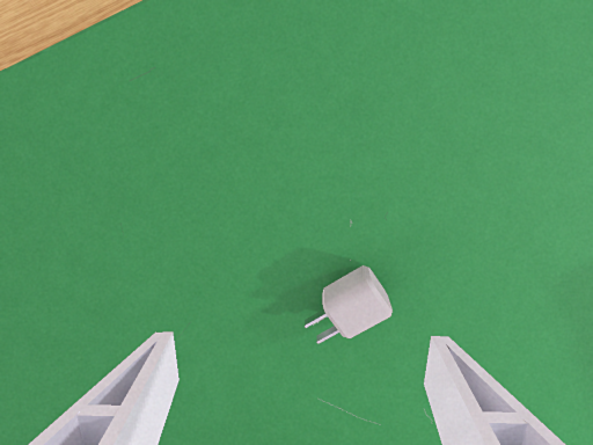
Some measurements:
Point [168, 336] appears at a camera distance of 10.3 cm.
Point [241, 173] appears at a camera distance of 24.1 cm.
Point [471, 337] appears at a camera distance of 27.1 cm.
The charger seen at [352, 305] appears at a camera distance of 23.5 cm.
Point [446, 43] appears at a camera distance of 21.5 cm.
Point [61, 267] appears at a camera distance of 26.4 cm.
Along the camera's viewing axis, point [550, 231] is 24.6 cm out.
